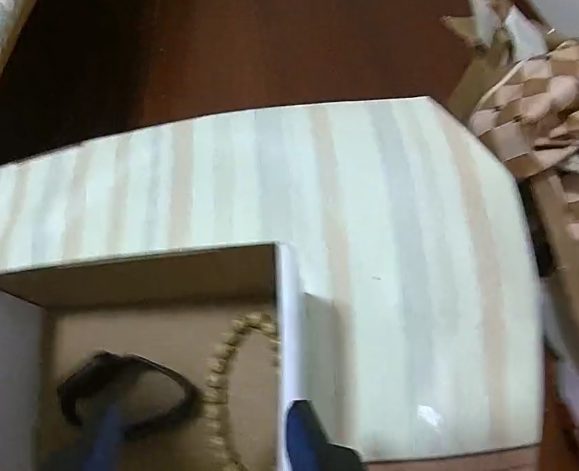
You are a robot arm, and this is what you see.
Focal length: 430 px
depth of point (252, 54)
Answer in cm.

roughly 94.4 cm

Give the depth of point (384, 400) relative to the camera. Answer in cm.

roughly 20.6 cm

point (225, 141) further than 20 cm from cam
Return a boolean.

true

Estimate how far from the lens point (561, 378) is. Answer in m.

roughly 0.528 m

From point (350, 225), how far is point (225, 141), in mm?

roughly 103 mm

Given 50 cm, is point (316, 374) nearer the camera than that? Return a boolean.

true

